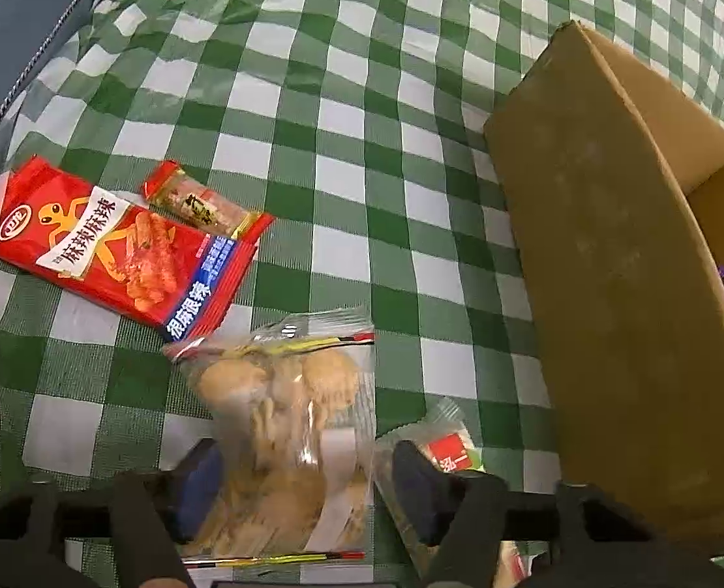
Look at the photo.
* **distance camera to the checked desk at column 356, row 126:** 0.336 metres
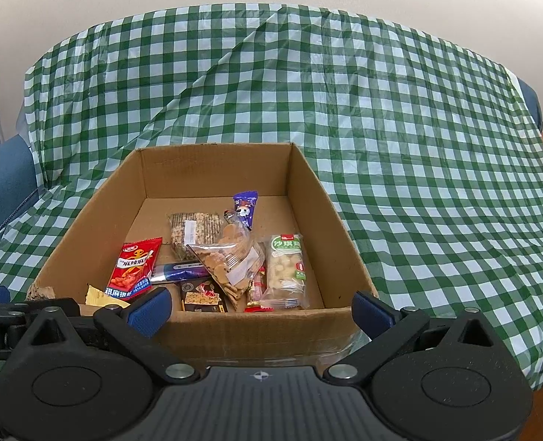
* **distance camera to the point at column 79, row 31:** 0.595 metres
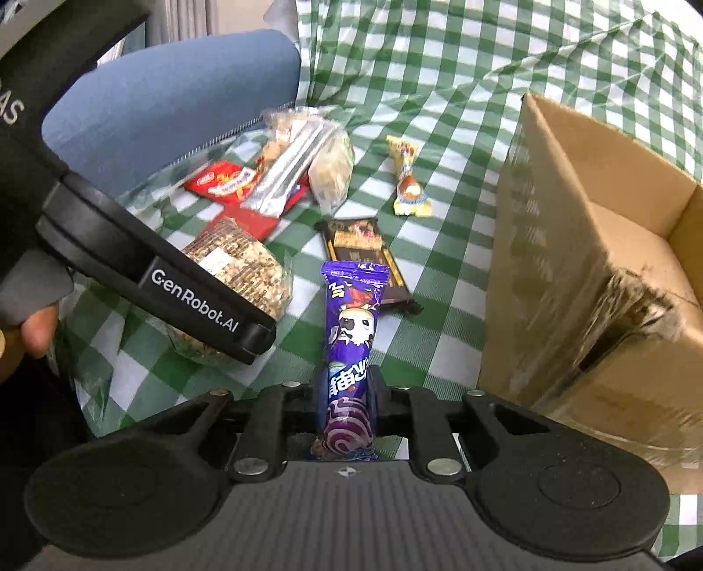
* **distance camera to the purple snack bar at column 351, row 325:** 0.149 metres
